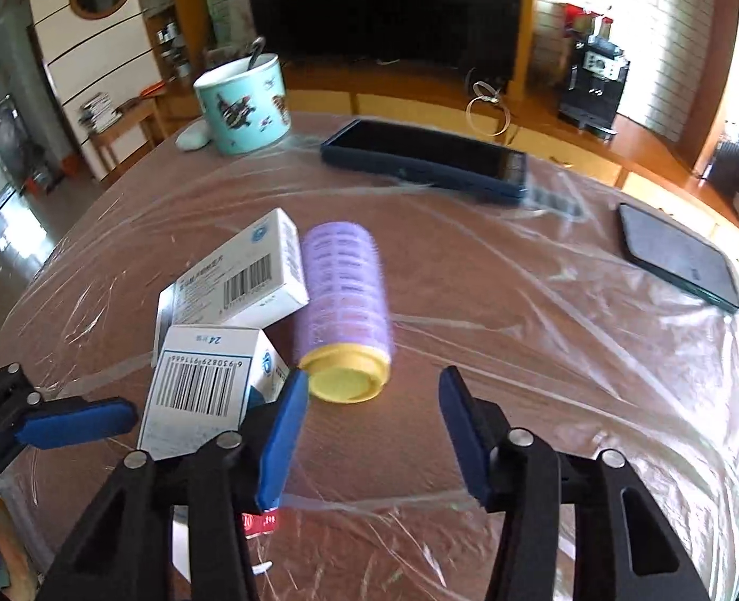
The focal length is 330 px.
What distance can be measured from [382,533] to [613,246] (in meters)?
0.223

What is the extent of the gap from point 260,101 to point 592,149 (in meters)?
1.046

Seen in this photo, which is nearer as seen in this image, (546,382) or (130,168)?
(546,382)

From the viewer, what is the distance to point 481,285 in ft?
0.558

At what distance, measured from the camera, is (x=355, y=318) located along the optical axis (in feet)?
0.416

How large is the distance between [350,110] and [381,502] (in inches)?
52.51

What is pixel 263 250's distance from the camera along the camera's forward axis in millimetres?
134

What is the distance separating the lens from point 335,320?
0.127 m

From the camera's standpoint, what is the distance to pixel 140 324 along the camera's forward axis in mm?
172

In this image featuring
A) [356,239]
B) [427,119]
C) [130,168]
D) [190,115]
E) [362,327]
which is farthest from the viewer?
[190,115]

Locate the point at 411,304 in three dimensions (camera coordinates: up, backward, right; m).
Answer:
(-0.002, -0.167, 0.021)

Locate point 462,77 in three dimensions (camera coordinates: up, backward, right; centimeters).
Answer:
(88.9, -104.8, 36.8)

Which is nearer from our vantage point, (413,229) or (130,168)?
(413,229)

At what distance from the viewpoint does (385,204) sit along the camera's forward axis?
0.211 meters

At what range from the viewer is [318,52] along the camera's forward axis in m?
1.176

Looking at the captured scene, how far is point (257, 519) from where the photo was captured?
0.101 metres

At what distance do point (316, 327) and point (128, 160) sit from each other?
279.3 cm

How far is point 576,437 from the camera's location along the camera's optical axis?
0.393 ft

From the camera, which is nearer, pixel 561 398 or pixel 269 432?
pixel 269 432

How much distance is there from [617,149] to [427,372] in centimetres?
117.0

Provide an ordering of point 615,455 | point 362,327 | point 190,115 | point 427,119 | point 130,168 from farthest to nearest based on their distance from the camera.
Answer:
1. point 190,115
2. point 427,119
3. point 130,168
4. point 362,327
5. point 615,455

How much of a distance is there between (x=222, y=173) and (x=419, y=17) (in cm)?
120.2

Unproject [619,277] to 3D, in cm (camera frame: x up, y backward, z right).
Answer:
(1.4, -16.6, 16.1)
